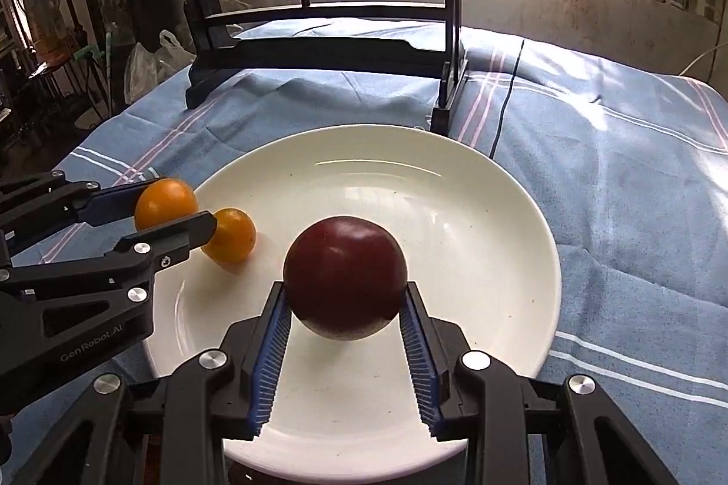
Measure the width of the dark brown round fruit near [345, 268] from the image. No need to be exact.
About 38mm across.
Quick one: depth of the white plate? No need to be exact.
About 229mm.
